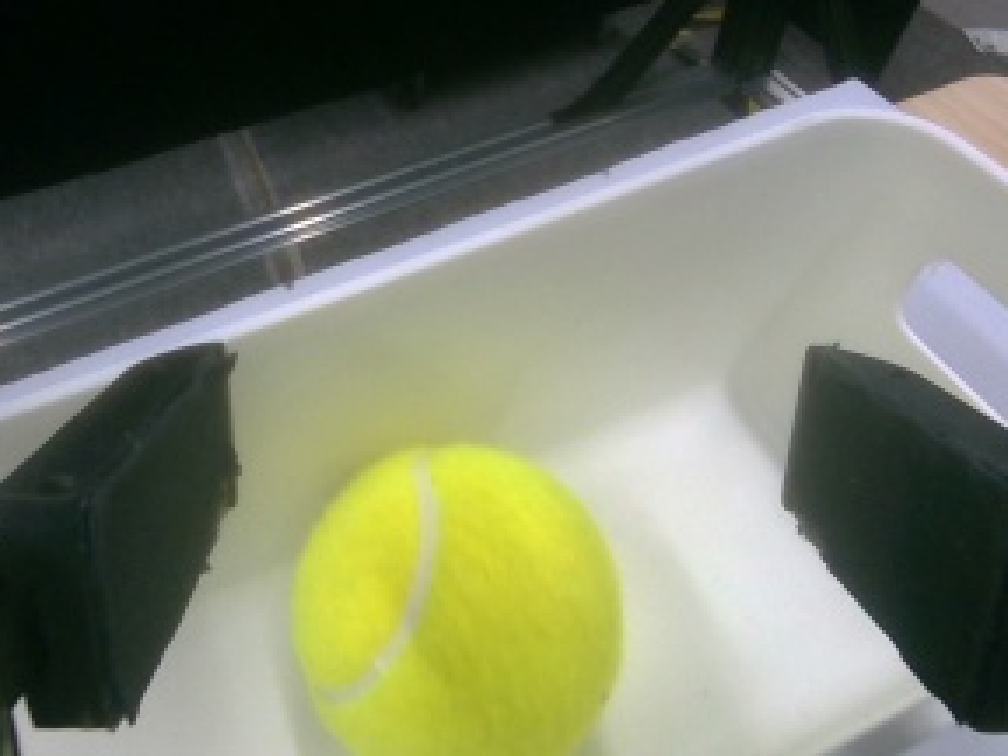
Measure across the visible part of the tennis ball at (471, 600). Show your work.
Real span ~ 6.4 cm
Edge pixels: (292, 600), (621, 600)
Apparent span = 621 - 292 = 329 px
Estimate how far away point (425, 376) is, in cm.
15.7
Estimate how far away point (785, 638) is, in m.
0.183
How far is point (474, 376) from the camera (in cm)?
16.5
